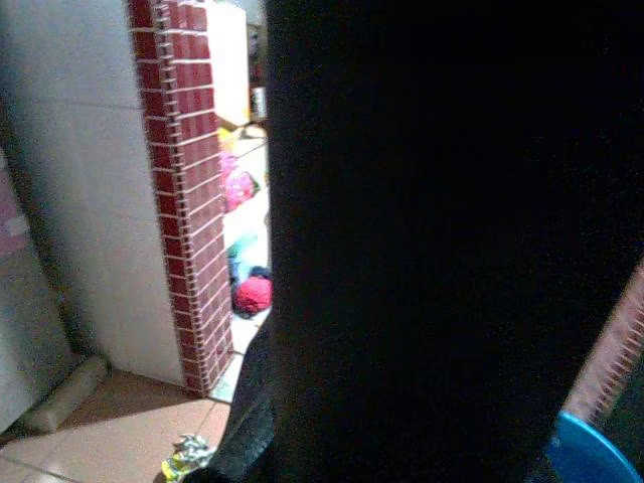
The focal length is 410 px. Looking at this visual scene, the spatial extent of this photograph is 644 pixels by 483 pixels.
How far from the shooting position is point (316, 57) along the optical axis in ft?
0.169

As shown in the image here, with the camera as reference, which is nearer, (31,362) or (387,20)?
(387,20)

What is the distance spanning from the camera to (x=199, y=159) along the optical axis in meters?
0.851

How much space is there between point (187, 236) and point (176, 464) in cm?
50.1

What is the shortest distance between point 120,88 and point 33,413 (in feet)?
2.465

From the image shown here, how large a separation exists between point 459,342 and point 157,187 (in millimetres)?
846

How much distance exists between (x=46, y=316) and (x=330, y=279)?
3.580 ft

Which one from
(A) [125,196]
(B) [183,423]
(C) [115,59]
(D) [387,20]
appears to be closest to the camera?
(D) [387,20]

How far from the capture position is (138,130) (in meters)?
0.791

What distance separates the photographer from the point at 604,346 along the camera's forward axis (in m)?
0.815

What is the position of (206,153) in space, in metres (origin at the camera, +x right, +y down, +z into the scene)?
(-0.239, -0.170, 0.874)

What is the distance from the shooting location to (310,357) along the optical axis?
0.204 feet

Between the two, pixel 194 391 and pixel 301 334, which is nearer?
pixel 301 334

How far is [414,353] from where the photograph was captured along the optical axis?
5.7cm

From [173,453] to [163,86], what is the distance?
79.0 cm

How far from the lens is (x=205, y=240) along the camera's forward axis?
92.7cm

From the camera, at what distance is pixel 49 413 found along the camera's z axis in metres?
0.947

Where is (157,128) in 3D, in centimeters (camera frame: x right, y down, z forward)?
(-30.0, -19.5, 76.4)

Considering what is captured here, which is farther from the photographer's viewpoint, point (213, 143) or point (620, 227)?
point (213, 143)

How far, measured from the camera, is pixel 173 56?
71.7 cm

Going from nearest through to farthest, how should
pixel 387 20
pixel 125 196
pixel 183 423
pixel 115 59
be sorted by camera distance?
pixel 387 20, pixel 115 59, pixel 125 196, pixel 183 423

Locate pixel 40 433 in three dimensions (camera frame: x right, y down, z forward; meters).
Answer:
(-0.650, 0.469, 0.962)

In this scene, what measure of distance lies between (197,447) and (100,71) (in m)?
0.819
